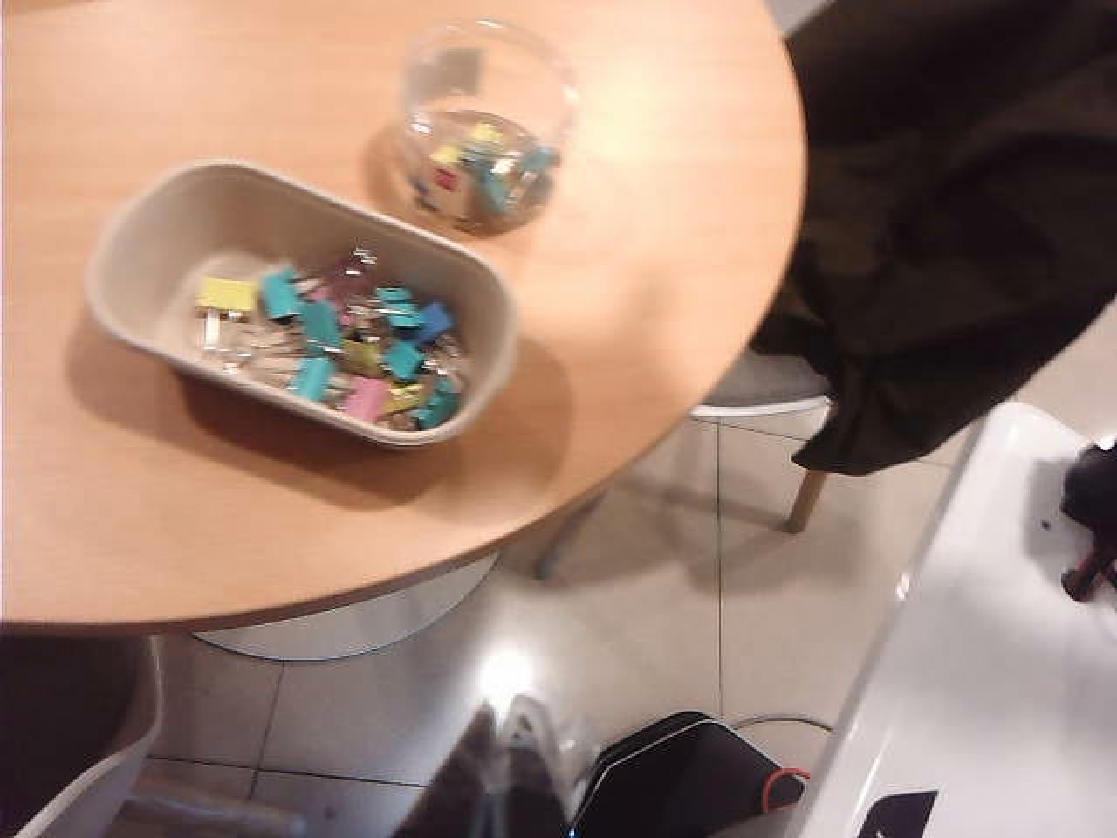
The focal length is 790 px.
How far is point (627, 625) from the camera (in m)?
1.14
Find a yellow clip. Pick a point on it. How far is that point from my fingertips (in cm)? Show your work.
Where the fingertips would meet: pixel (495, 739), depth ≈ 9.5 cm
Yellow clip: pixel (227, 295), depth ≈ 39.6 cm
Forward = object depth - fingertip depth = 39.6 - 9.5 = 30.1 cm
Right of the fingertips ≈ -16.3 cm
Down from the fingertips ≈ -10.0 cm
Straight-line distance = sqrt(forward^2 + right^2 + down^2) = sqrt(30.1^2 + (-16.3)^2 + (-10.0)^2) = 35.7 cm
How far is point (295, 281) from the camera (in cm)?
40.4
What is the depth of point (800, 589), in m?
1.21
